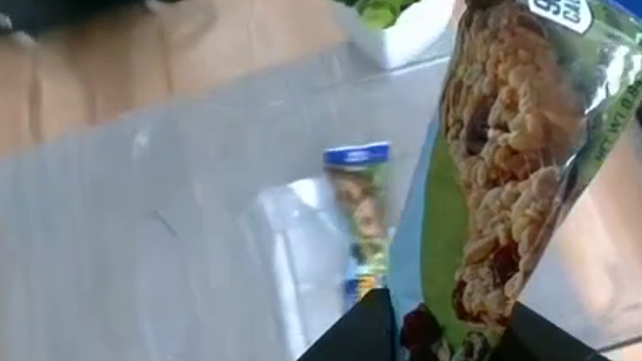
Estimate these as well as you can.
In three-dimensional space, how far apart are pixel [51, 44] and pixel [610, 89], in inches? Roughly 19.1 in.
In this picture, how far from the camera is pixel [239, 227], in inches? Approximately 14.4 in.
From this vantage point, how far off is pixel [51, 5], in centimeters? 45.0 cm from the camera.
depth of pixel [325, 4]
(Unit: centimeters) Estimated at 42.7 cm.
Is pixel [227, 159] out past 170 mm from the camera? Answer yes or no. Yes
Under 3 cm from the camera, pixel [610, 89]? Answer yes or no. No
